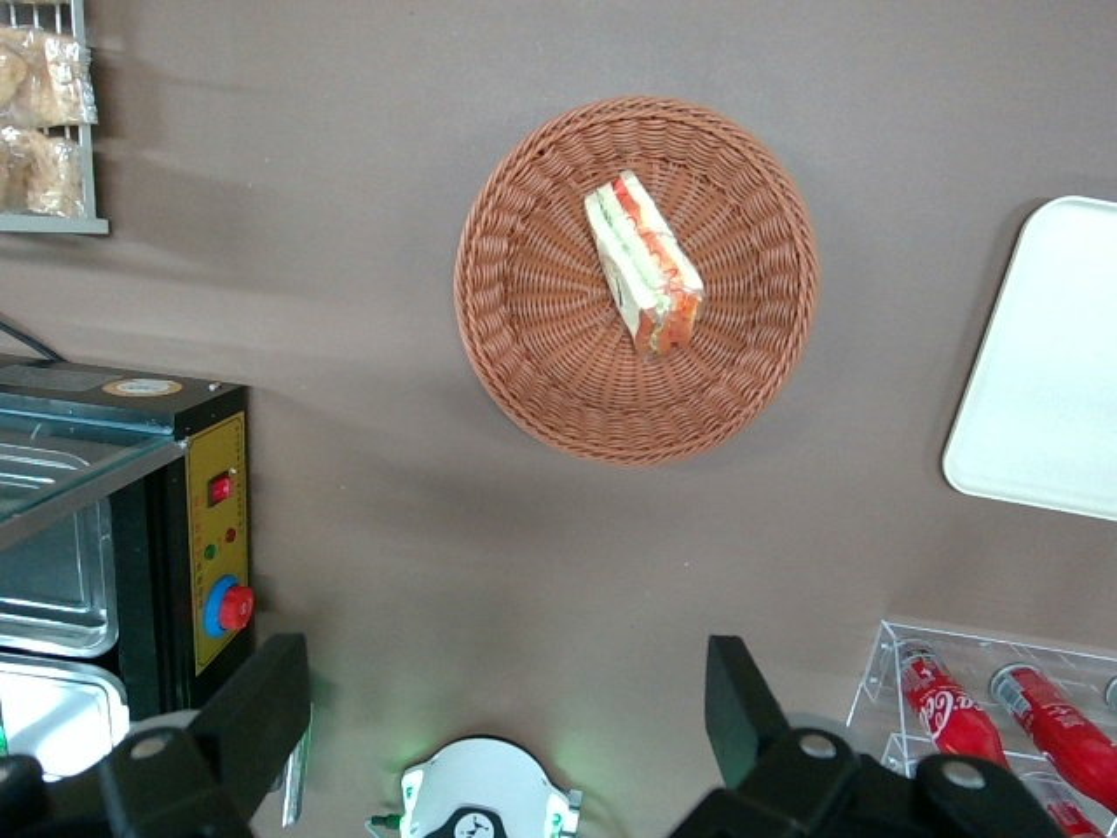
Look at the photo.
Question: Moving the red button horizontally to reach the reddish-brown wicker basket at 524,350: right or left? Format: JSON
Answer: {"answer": "right"}

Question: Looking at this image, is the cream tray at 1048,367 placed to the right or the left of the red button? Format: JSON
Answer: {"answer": "right"}

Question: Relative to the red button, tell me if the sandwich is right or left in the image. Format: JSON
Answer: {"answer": "right"}

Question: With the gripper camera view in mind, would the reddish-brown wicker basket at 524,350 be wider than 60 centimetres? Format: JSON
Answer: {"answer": false}

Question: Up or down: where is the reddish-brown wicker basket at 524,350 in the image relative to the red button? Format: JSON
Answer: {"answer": "up"}

